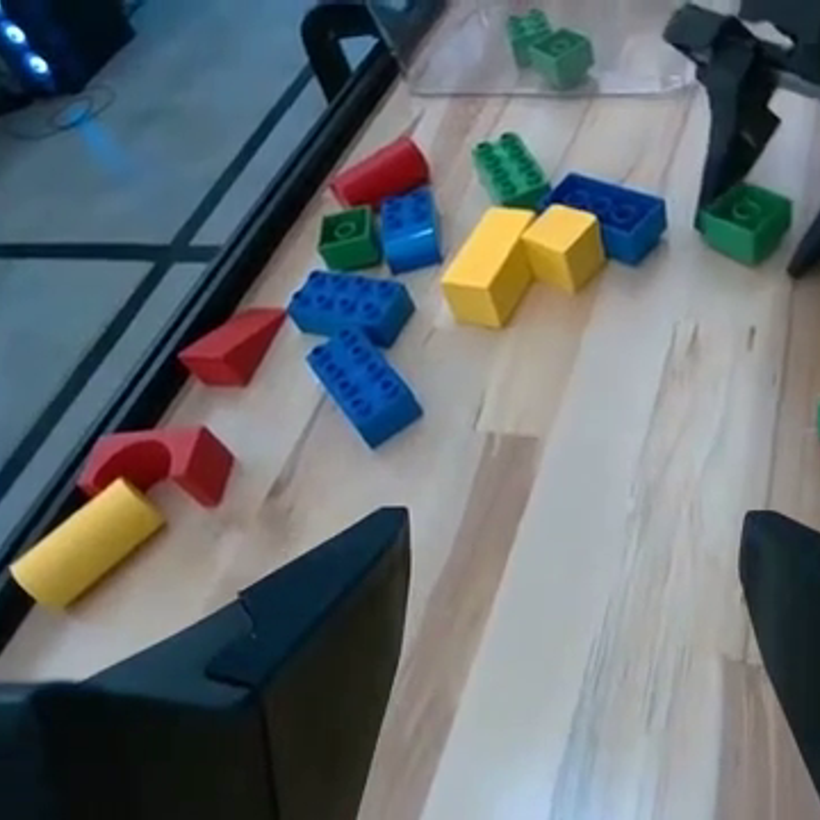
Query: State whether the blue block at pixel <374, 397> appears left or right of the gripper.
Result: Easy: left.
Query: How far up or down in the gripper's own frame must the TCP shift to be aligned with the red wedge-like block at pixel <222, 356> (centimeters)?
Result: It's 5.0 centimeters down in the gripper's frame.
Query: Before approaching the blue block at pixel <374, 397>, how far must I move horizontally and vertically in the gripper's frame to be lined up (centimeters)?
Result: It's 7.8 centimeters left and 5.7 centimeters down.
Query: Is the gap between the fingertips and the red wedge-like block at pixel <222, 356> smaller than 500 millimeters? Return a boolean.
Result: True
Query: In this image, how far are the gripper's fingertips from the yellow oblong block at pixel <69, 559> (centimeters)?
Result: Looks like 31.3 centimeters.
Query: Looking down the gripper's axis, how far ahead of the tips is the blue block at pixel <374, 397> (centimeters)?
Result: Roughly 24.1 centimeters ahead of the tips.
